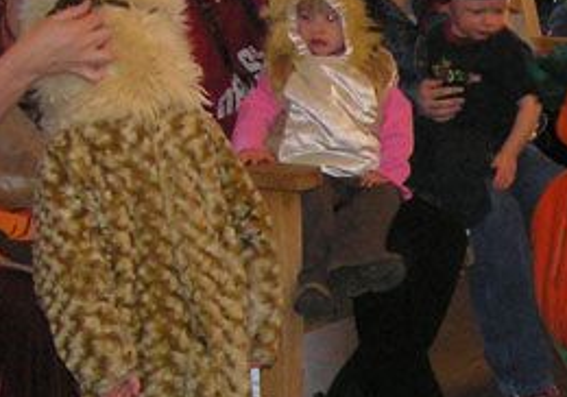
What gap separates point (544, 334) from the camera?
449 centimetres

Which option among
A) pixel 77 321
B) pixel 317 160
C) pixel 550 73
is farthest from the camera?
pixel 550 73

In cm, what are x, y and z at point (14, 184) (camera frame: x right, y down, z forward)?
(-51, -3, 366)

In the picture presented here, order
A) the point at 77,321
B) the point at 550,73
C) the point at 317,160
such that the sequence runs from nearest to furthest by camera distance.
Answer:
the point at 77,321, the point at 317,160, the point at 550,73

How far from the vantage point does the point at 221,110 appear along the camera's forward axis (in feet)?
13.5

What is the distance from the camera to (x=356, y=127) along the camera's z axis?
159 inches

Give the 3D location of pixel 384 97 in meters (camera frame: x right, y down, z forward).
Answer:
(0.21, -0.21, 4.11)

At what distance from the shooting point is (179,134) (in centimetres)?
327

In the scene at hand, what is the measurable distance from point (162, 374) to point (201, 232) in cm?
25

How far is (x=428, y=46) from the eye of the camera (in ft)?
14.7

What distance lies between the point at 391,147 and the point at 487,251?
0.45 metres

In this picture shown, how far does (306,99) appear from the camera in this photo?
13.1ft

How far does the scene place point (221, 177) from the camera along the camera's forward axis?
3328 mm

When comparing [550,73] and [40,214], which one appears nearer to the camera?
[40,214]

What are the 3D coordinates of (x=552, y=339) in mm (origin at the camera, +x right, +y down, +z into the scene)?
(609, 318, 4391)

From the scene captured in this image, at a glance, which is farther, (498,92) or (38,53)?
(498,92)

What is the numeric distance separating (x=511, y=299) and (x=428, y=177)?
35cm

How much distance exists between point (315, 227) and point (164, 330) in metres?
0.83

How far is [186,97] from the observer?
130 inches

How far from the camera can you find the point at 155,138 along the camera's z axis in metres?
3.25

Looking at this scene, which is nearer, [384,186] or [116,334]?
[116,334]

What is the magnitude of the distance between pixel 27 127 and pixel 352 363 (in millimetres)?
953

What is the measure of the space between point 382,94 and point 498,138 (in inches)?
21.1
